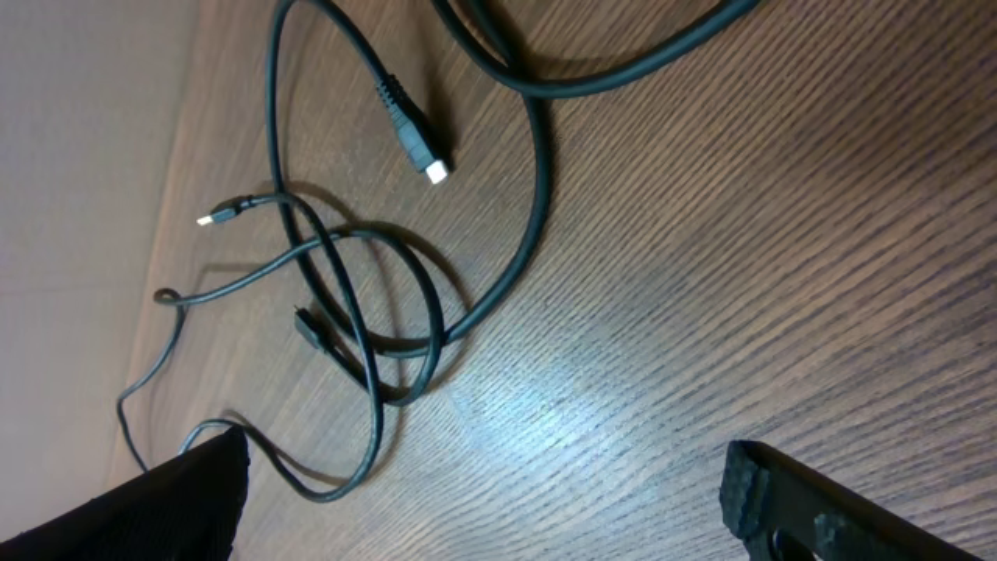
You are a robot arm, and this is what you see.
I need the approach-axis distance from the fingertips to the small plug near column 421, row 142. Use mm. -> about 132 mm
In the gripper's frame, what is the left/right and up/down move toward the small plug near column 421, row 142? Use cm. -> 3 cm left, 4 cm up
